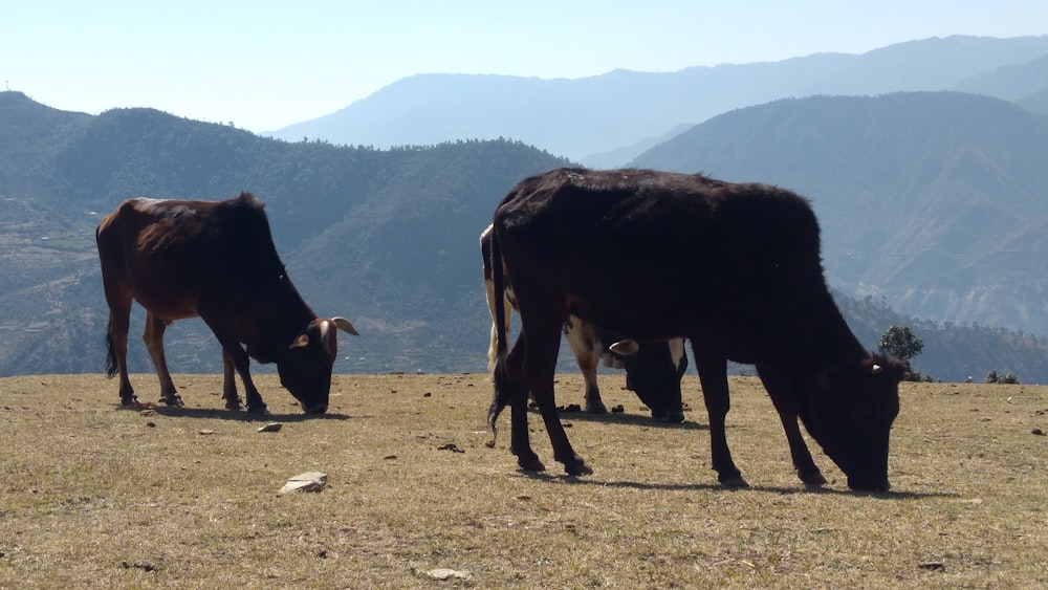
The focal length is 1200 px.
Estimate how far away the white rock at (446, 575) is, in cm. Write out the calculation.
Endpoints: (426, 573), (471, 574)
Actual size ≈ 28.2 cm
Size in the image = √((471 − 426)² + (574 − 573)²) = 45 px
Depth = focal length × actual size / size in the image = 1200 × 28.2 / 45 = 752.0 cm
